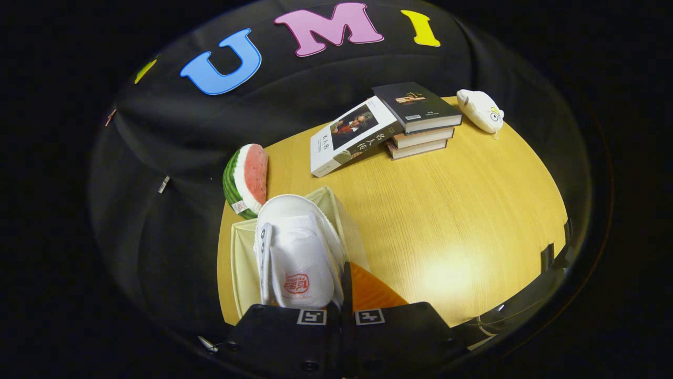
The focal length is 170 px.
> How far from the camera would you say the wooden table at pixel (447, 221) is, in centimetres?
31.7 centimetres
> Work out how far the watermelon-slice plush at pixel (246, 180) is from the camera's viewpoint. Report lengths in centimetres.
43.8 centimetres
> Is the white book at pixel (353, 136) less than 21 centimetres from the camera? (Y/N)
N
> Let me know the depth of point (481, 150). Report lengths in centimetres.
35.8 centimetres
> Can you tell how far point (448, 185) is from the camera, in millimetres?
352 millimetres
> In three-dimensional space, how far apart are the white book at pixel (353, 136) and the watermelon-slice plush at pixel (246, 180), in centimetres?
32.5 centimetres
